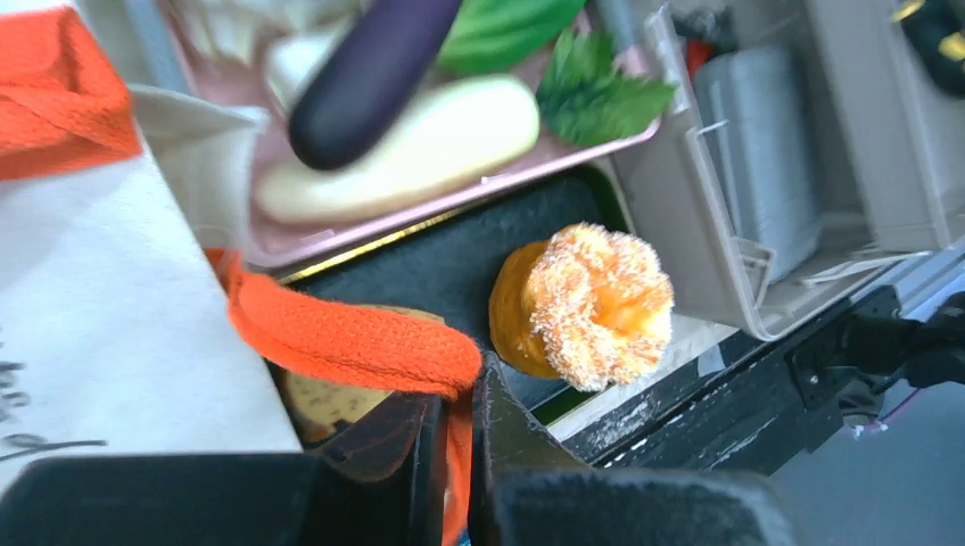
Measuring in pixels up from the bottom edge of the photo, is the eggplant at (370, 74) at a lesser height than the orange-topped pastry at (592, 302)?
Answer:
no
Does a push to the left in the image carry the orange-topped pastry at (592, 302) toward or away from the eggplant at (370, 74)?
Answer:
toward
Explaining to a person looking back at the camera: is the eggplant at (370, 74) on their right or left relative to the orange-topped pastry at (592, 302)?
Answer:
right
